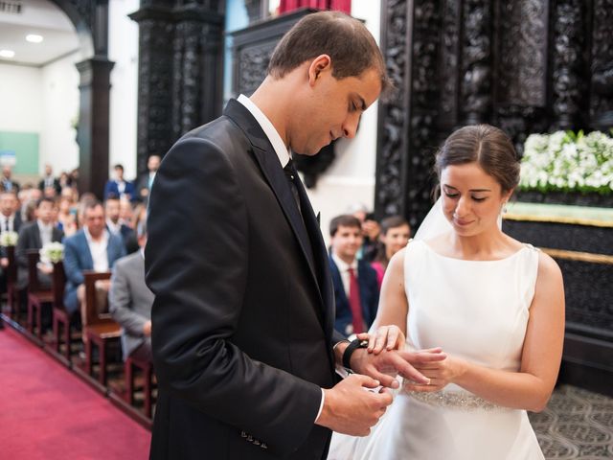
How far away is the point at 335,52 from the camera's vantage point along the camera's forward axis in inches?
62.7

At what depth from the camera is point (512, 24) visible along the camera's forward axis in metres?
6.59

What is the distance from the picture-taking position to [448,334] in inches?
87.4

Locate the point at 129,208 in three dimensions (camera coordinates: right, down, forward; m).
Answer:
(-2.32, -0.28, 9.60)

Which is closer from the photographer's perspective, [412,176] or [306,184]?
[412,176]

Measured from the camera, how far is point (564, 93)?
241 inches

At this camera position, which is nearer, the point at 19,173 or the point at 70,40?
the point at 70,40

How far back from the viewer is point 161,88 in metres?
11.7

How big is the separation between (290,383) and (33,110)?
2230cm

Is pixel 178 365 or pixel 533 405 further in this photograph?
pixel 533 405

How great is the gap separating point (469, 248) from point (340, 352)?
641 mm

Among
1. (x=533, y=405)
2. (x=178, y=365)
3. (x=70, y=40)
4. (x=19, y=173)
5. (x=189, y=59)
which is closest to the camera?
(x=178, y=365)

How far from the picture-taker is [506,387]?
2.05 m

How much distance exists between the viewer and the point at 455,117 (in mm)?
6711

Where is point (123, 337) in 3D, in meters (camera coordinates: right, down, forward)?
(-1.29, 0.76, 5.16)

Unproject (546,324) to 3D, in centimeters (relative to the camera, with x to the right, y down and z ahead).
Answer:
(69, 27, 211)

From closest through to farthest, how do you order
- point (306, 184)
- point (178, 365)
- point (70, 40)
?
point (178, 365), point (306, 184), point (70, 40)

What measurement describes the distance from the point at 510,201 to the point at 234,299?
57.1 inches

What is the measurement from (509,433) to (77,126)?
15103 millimetres

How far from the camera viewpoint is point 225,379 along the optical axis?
1401mm

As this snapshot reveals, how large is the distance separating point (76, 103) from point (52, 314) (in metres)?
13.2

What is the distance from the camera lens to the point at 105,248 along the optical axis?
22.6 ft

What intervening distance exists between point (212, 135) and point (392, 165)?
17.9 ft
